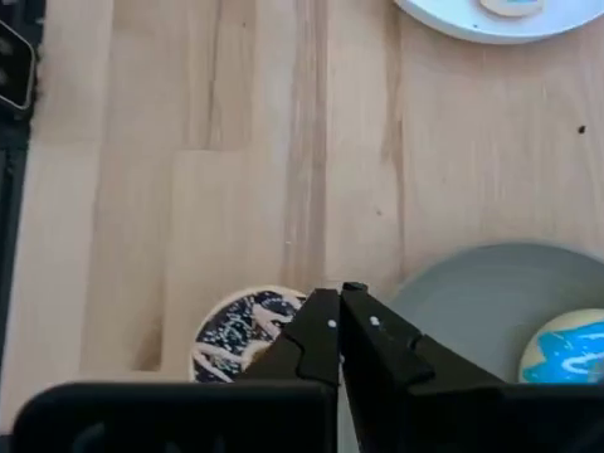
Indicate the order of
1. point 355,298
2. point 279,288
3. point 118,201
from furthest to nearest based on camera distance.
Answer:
point 118,201 > point 279,288 > point 355,298

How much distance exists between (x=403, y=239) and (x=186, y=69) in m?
0.173

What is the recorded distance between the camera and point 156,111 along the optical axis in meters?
0.254

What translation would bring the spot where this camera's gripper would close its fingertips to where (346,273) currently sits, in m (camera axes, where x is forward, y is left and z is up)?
(0.131, -0.017, -0.009)

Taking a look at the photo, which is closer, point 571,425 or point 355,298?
point 571,425

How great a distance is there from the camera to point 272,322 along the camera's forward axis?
209 mm

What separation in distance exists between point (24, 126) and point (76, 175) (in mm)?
45

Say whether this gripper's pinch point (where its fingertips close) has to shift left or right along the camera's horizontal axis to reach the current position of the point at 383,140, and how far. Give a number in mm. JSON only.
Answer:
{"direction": "right", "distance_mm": 41}

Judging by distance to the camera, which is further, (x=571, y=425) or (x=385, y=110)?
(x=385, y=110)

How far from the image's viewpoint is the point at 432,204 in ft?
0.813

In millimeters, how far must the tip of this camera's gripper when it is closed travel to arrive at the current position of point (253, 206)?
145

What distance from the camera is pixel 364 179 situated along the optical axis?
0.819ft

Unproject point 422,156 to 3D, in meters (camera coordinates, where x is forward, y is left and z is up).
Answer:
(0.253, -0.074, 0.043)

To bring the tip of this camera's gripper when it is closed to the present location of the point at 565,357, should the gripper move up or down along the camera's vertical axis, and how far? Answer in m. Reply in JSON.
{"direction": "down", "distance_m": 0.048}

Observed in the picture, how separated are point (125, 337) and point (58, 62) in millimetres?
180

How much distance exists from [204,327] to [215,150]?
108 mm

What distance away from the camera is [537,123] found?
257 mm

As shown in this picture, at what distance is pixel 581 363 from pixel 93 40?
13.33 inches

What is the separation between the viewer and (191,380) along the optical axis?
0.688ft

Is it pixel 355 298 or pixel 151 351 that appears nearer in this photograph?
pixel 355 298

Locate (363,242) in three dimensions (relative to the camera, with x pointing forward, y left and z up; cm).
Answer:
(24.4, -3.6, -0.9)

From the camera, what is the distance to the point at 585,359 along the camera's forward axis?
205 millimetres

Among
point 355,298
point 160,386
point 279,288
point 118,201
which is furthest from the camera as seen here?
point 118,201

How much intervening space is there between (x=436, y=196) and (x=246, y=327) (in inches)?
5.38

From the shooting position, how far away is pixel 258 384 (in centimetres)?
3.6

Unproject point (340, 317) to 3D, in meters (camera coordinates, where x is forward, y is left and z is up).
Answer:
(0.086, -0.008, -0.019)

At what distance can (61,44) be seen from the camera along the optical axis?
259mm
